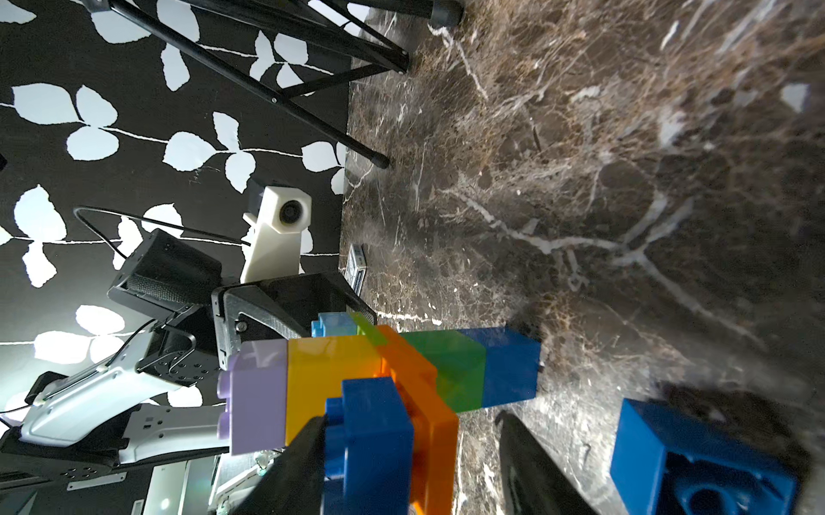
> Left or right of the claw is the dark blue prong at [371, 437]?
Left.
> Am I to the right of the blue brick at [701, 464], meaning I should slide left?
No.
